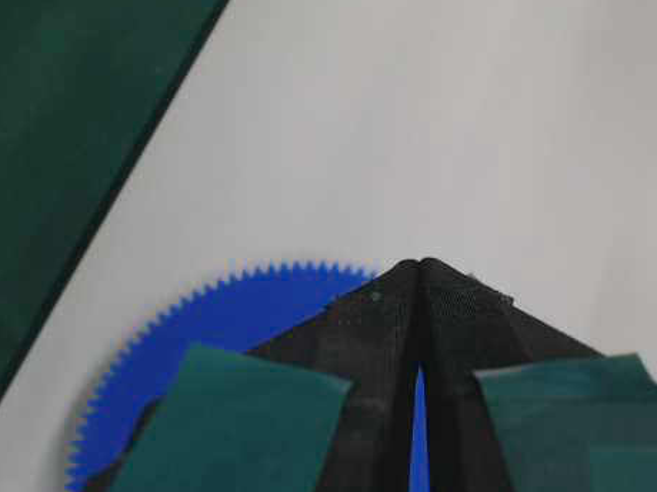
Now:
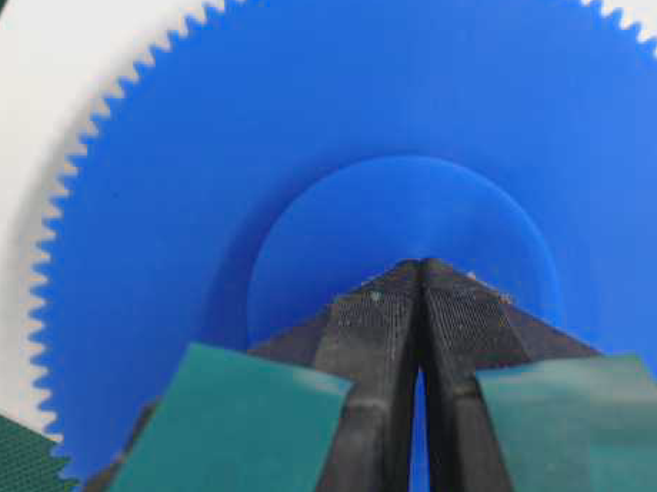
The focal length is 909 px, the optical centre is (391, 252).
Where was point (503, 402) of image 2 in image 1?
on the gripper
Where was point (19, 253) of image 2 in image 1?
out of view
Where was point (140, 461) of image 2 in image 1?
on the gripper
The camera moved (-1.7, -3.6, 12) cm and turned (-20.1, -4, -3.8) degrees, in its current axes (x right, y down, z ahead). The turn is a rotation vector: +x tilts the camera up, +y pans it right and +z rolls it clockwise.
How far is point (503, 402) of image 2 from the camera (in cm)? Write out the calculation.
Same point in image 1: it moves with the camera, so can't triangulate
Estimated depth ≈ 8.4 cm
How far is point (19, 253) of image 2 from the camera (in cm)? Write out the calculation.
Same point in image 1: out of view, so can't triangulate
Estimated depth ≈ 19.2 cm
